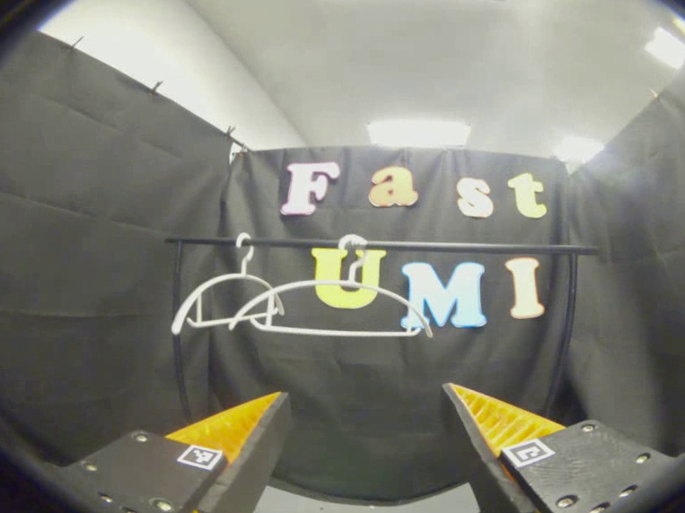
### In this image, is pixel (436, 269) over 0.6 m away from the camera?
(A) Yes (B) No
A

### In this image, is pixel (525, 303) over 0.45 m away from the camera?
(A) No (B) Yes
B

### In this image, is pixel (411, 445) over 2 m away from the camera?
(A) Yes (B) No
B

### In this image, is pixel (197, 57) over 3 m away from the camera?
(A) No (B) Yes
A

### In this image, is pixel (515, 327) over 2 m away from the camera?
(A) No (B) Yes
A

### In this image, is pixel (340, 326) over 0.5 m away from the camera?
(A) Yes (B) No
A

